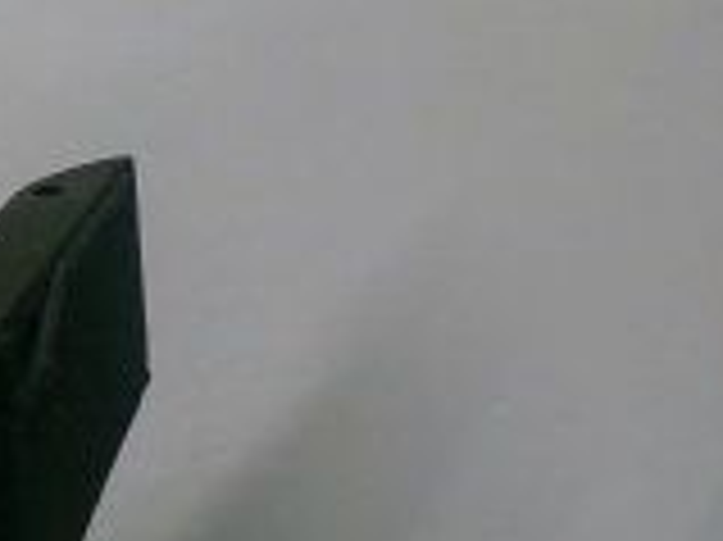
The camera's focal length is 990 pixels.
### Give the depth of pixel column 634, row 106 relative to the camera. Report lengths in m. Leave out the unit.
0.198

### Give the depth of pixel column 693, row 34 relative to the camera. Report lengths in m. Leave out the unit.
0.213

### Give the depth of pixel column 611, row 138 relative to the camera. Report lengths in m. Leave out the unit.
0.192

